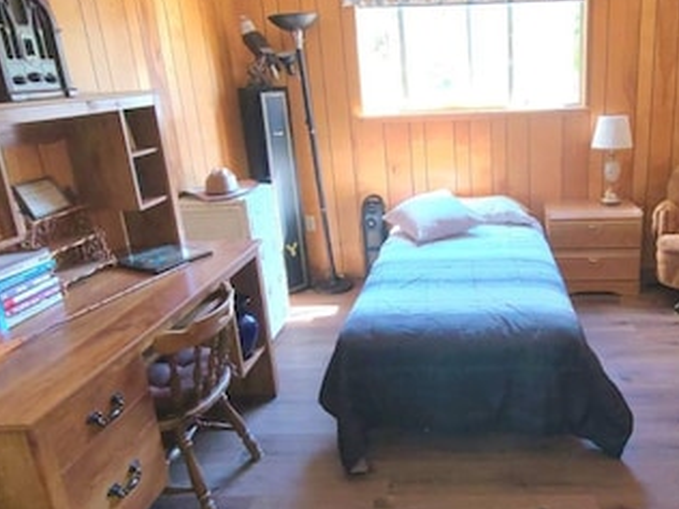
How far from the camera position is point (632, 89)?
3203 millimetres

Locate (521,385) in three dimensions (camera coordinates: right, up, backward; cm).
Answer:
(73, -51, -204)

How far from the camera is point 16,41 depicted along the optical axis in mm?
1906

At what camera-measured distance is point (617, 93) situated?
10.6ft

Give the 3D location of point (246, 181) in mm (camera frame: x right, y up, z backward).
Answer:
(-528, 474, -3634)

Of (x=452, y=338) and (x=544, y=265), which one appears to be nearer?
(x=452, y=338)

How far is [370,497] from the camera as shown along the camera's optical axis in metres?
2.07

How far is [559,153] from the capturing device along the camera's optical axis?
11.4 ft

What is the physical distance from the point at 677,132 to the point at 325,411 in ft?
9.39

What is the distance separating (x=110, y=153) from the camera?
2.35m

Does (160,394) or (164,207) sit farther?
(164,207)

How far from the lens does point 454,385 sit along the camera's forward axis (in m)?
2.11

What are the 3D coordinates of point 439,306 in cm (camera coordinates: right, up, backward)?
(44, -21, -225)

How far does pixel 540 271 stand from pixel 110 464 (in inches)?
70.8

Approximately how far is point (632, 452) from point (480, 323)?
2.65ft

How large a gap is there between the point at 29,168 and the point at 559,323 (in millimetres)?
2047

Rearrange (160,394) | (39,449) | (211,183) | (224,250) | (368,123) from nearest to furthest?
(39,449), (160,394), (224,250), (211,183), (368,123)

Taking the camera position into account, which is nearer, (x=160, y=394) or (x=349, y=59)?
(x=160, y=394)

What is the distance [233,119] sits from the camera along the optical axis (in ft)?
12.6

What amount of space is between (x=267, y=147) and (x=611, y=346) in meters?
2.36

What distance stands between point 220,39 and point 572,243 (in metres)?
2.61

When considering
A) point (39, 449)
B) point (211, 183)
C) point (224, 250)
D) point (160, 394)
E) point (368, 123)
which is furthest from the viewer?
point (368, 123)

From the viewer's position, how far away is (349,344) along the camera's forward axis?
220 centimetres
